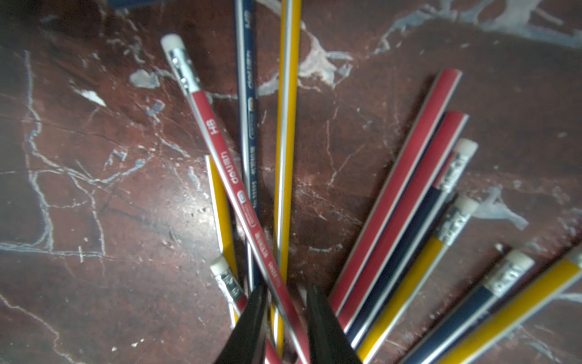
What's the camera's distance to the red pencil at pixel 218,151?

8.1 centimetres.

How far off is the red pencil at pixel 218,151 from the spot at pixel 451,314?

12.7 centimetres.

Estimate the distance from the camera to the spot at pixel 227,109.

8.7 centimetres.

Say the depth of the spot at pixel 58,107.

9.3 centimetres.

